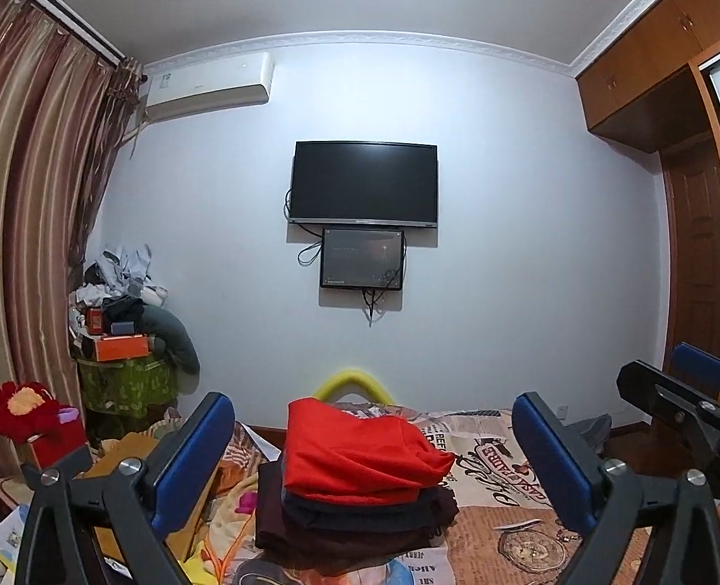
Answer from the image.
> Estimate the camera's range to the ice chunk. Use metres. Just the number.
ice chunk not visible
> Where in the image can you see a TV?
(364, 184)
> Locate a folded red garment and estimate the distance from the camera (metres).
(361, 459), 0.44 m
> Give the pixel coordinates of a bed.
(508, 565)
